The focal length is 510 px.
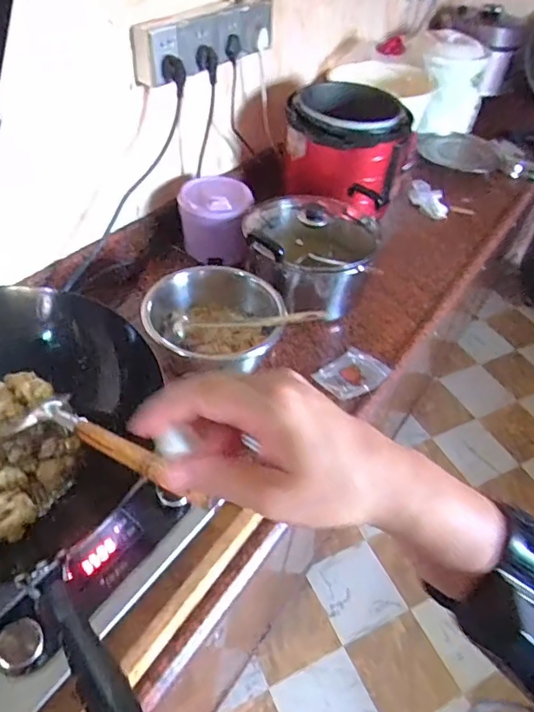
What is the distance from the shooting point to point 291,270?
0.953m

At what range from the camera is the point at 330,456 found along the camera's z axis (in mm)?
258

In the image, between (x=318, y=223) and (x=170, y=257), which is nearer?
(x=318, y=223)

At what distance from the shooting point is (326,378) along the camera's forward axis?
921 mm

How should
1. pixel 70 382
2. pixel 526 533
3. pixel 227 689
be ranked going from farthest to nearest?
pixel 227 689 > pixel 70 382 > pixel 526 533

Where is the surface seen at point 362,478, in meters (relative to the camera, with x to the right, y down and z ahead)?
(0.049, 0.063, 0.263)

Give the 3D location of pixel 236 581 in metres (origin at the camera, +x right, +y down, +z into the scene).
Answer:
(-0.038, 0.282, 0.645)

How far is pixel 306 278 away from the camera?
1002 millimetres

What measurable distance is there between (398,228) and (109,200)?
827mm

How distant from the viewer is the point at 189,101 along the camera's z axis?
0.995m

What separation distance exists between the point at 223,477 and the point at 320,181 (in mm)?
1032

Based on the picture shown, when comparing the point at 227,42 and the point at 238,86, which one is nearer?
the point at 227,42

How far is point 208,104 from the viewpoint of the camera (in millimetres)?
1001

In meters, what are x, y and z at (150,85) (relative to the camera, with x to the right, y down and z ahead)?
(-0.205, -0.477, 0.899)

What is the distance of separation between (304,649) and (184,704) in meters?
0.332

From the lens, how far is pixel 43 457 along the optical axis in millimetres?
615

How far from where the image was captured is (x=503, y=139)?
1.821 metres

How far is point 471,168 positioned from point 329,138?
64.6cm

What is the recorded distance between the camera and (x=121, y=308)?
1023 millimetres

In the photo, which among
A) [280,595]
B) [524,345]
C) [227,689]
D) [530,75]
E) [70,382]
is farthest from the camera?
[524,345]

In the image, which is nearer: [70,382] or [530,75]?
[70,382]

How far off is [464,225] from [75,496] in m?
1.219

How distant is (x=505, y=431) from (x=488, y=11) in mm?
1492
